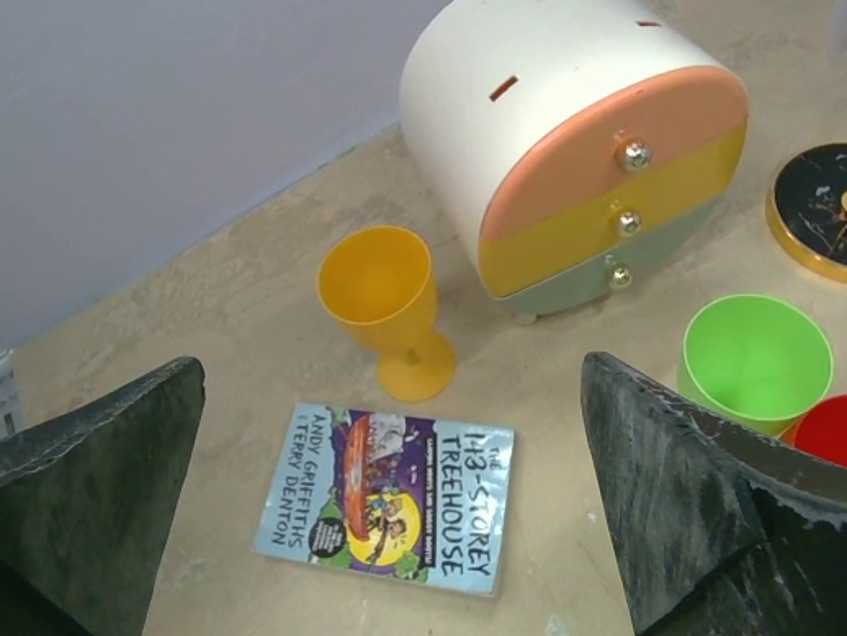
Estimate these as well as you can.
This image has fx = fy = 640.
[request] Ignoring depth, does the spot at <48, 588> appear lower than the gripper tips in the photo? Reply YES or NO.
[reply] YES
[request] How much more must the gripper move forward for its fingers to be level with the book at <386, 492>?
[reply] 130 mm
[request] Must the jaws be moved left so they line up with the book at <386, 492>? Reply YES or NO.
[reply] YES
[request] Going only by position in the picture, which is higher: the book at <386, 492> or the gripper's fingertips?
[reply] the gripper's fingertips
